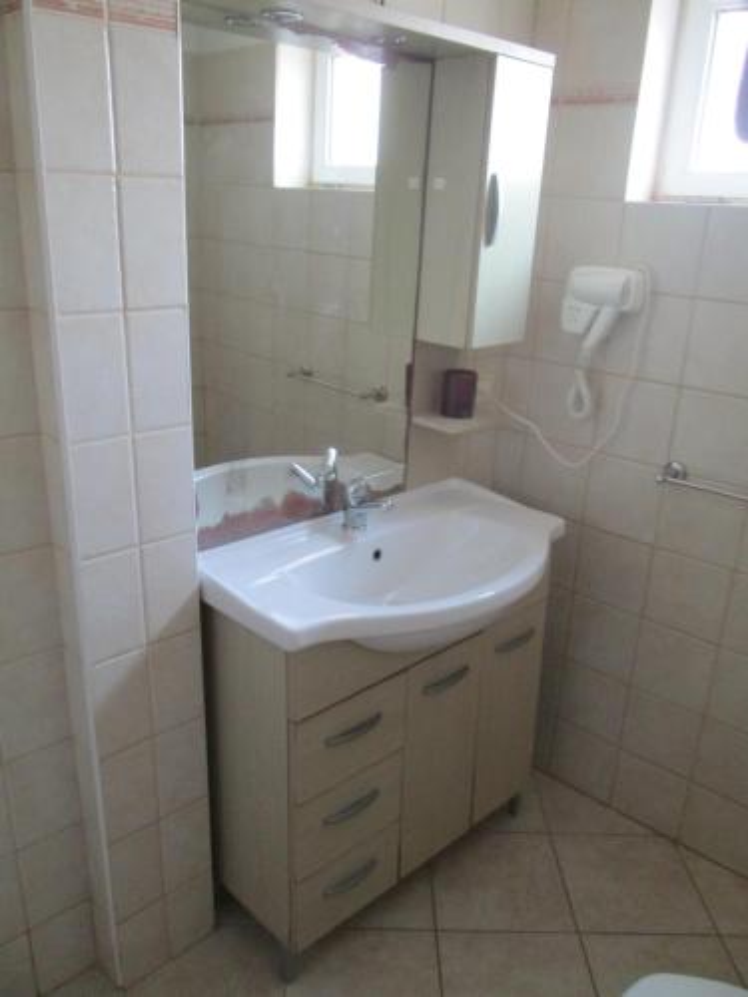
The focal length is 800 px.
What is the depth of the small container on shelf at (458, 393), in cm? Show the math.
Opposite edges: (458, 368), (458, 419)
Physical size ≈ 12.6 cm
Size in the image = 419 − 368 = 51 px
Distance from the camera = focal length × physical size / size in the image = 800 × 12.6 / 51 = 197.6 cm
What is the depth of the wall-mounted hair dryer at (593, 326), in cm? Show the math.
Opposite edges: (610, 266), (579, 418)
Physical size ≈ 35.2 cm
Size in the image = √((610 − 579)² + (418 − 266)²) = 155 px
Distance from the camera = focal length × physical size / size in the image = 800 × 35.2 / 155 = 181.7 cm
